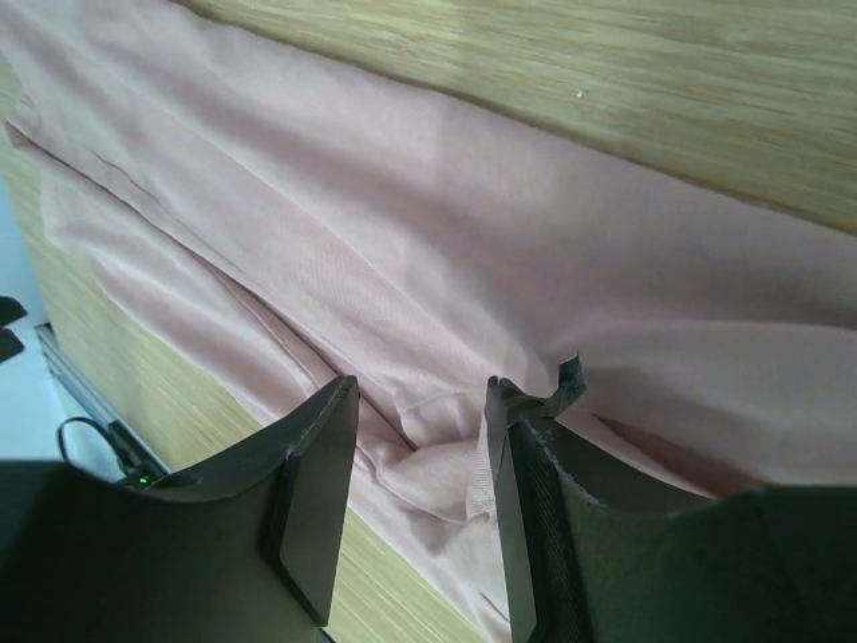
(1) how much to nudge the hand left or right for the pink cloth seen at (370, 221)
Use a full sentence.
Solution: The left/right displacement of the pink cloth relative to the tool tip is 2.0 centimeters left.
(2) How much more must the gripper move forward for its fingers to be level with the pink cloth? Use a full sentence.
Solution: In the gripper's forward direction, the gap from the tips to the pink cloth measures 7.0 centimeters.
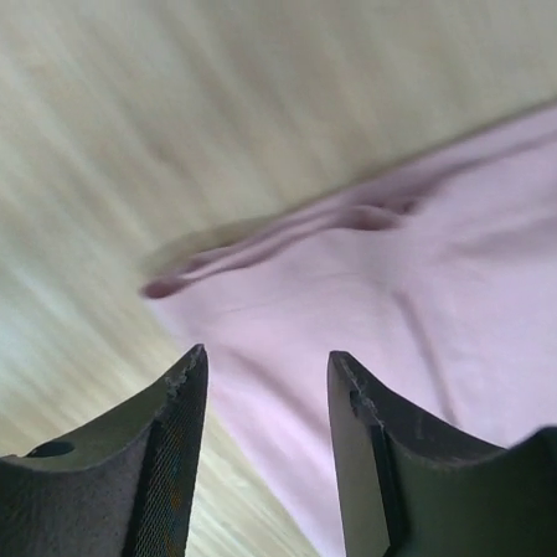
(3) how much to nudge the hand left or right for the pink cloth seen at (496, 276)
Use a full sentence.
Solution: The left/right displacement of the pink cloth relative to the tool tip is 9.2 centimeters right.
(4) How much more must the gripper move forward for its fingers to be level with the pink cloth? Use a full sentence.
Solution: In the gripper's forward direction, the gap from the tips to the pink cloth measures 5.2 centimeters.
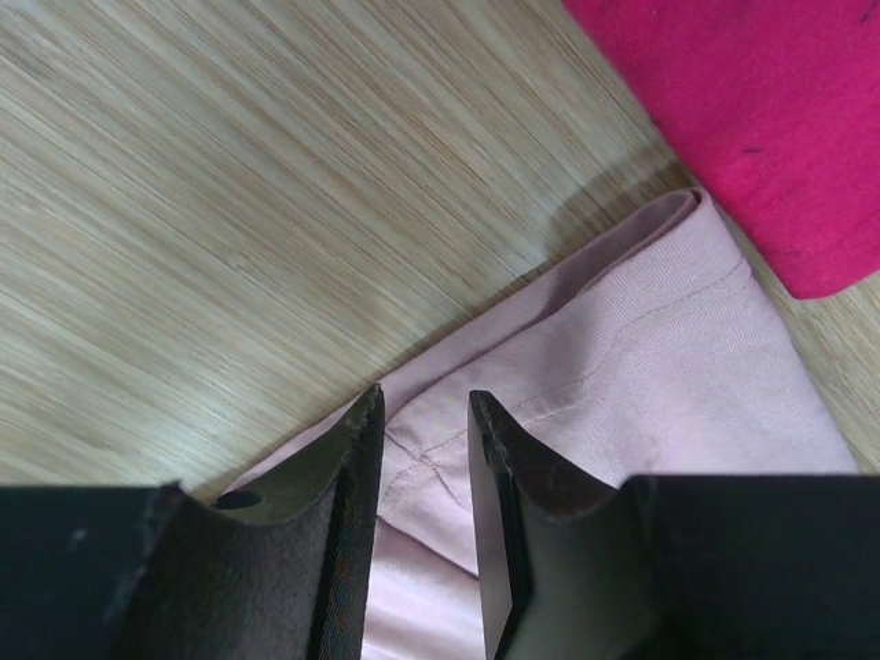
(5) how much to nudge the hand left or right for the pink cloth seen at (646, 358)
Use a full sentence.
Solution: The left/right displacement of the pink cloth seen at (646, 358) relative to the tool tip is 6.1 centimeters right.
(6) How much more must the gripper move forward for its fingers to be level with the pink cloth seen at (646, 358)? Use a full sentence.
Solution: In the gripper's forward direction, the gap from the tips to the pink cloth seen at (646, 358) measures 0.9 centimeters.
